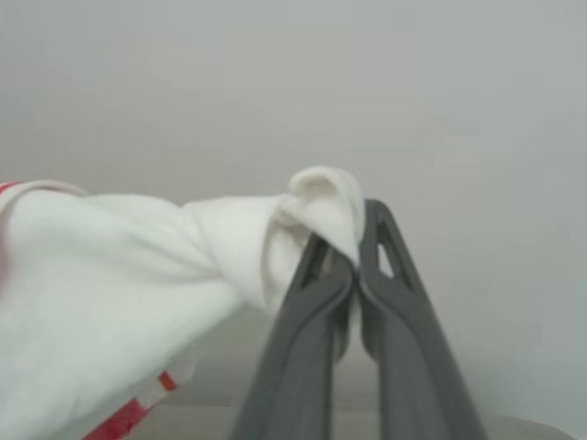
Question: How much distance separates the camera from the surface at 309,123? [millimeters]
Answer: 466 mm

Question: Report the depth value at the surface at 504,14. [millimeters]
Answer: 400 mm

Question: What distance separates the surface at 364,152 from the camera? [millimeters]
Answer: 479 mm

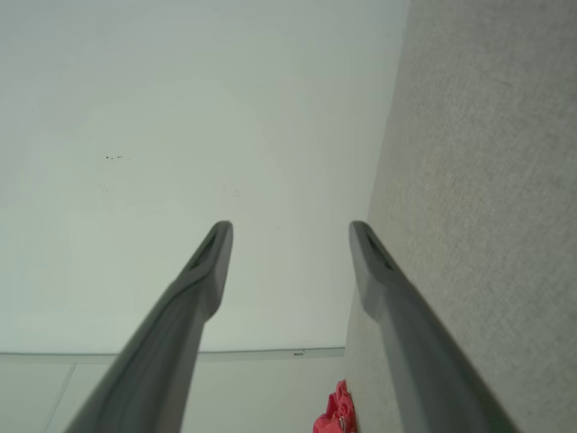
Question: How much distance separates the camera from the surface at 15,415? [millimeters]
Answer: 808 mm

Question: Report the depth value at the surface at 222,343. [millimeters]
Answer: 1023 mm

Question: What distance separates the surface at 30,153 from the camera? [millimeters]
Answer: 607 mm

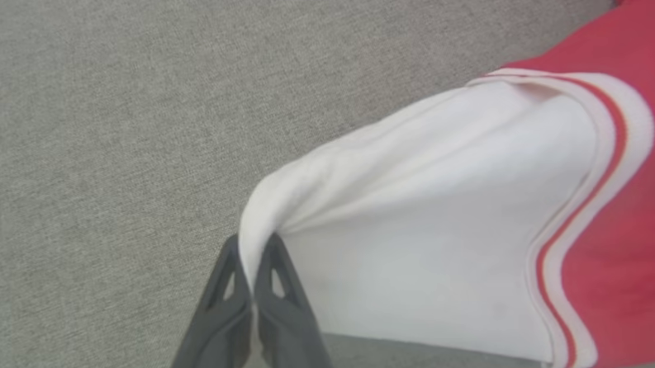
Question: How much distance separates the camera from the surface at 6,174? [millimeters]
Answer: 183 mm

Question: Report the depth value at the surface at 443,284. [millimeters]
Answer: 138 mm

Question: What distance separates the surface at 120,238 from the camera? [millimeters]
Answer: 169 mm

